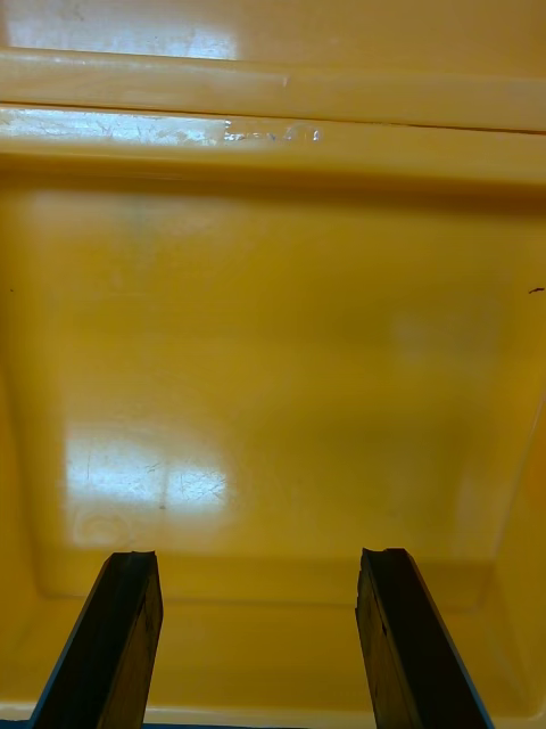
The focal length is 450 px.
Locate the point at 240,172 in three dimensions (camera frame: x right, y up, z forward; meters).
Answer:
(-0.008, 0.066, 0.162)

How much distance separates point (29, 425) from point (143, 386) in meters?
0.074

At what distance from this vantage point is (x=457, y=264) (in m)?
0.223

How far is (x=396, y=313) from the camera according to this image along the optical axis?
23.2 cm

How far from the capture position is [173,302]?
230mm

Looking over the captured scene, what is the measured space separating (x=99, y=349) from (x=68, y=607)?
0.614 feet

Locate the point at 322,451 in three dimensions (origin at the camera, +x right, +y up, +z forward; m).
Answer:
(0.035, -0.057, 0.260)

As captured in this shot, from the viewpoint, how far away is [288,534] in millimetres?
281

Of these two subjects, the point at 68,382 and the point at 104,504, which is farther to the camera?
the point at 104,504

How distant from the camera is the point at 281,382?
0.245 metres

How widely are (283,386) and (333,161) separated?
0.128 meters

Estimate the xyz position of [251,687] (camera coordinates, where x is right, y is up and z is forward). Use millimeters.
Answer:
(-6, -197, 261)

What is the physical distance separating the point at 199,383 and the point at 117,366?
4.5 centimetres

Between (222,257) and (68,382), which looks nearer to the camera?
(222,257)

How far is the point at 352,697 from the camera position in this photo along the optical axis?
0.838ft

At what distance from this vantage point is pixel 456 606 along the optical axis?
30.0 cm

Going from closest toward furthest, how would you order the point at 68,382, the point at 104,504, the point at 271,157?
the point at 271,157 < the point at 68,382 < the point at 104,504

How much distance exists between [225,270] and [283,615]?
0.229 meters

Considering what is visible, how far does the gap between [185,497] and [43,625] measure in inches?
5.21

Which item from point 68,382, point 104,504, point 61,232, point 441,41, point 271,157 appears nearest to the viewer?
point 271,157

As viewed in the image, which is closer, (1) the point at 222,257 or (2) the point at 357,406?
(1) the point at 222,257

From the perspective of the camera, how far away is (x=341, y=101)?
143 millimetres

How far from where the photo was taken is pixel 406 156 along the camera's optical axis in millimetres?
148
